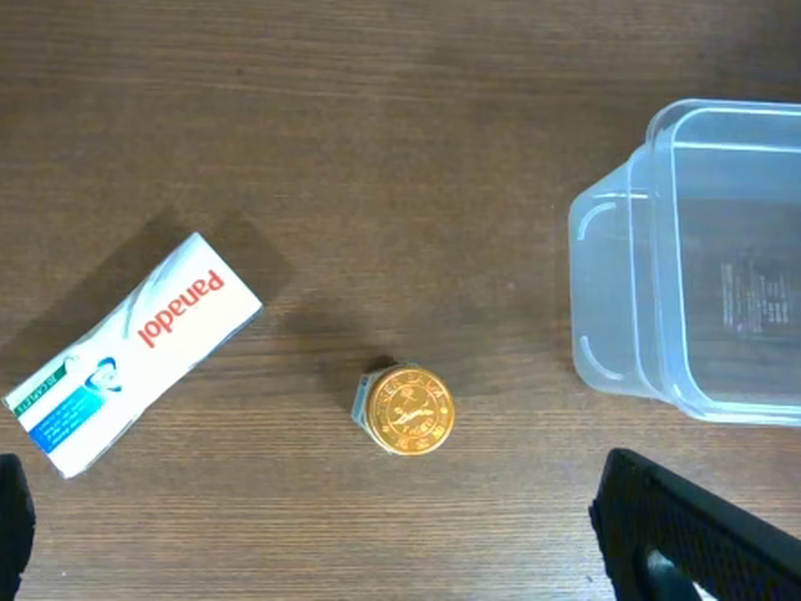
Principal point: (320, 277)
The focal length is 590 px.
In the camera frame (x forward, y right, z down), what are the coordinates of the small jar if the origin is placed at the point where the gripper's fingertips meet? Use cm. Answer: (16.6, 3.8, 2.3)
